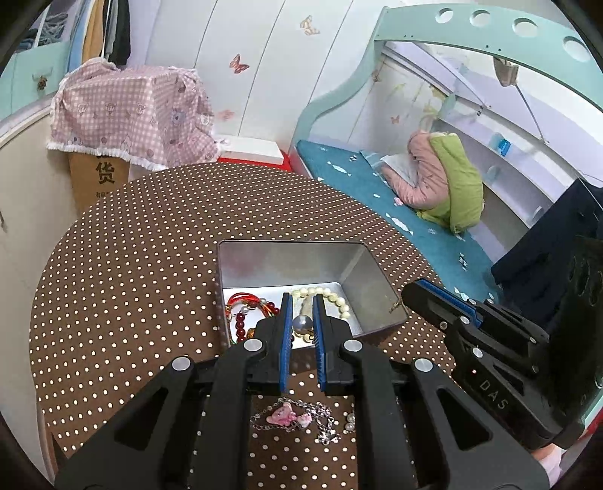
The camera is 19 cm above the table.
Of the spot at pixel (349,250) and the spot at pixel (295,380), the spot at pixel (349,250) is higher.
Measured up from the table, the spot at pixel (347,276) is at 2 cm.
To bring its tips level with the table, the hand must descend 9 cm.
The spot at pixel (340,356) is 12 cm above the table.
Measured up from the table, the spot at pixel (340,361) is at 12 cm.
